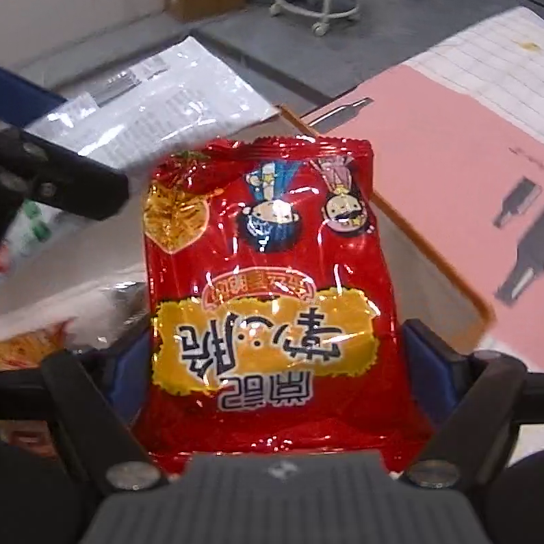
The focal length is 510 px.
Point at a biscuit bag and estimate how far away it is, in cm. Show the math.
Location: (276, 336)
Edge pixels: (152, 306), (394, 303)
Apparent size = sqrt((394 - 152)^2 + (306 - 303)^2) = 242 px
Real size: about 6.1 cm
Depth = focal length * real size / apparent size = 510 * 6.1 / 242 = 12.9 cm
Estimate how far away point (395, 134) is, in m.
0.547
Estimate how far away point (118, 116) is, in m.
0.176
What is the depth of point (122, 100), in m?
0.181
